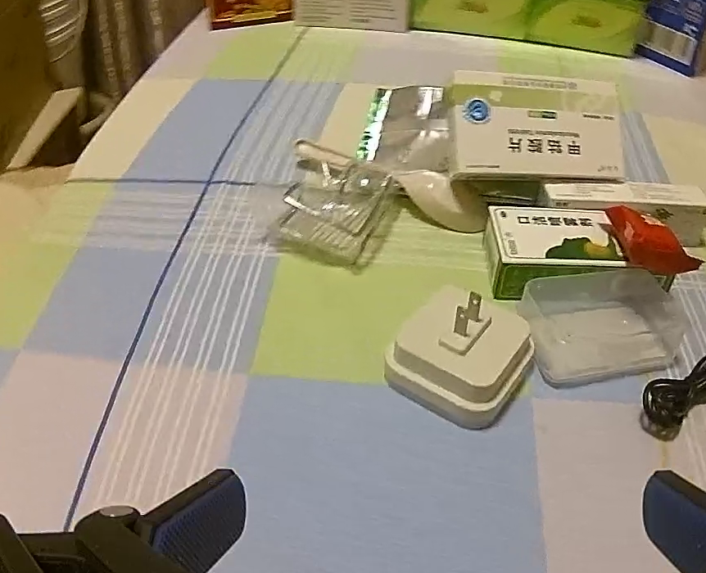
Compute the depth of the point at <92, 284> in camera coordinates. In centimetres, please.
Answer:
approx. 37.4 centimetres
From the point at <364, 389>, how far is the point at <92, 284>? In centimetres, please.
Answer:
approx. 19.4 centimetres
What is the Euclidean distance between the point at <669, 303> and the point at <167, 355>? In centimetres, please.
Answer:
approx. 30.9 centimetres
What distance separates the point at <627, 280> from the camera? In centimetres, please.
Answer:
approx. 34.7 centimetres
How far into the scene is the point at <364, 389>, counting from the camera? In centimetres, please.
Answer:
approx. 31.4 centimetres
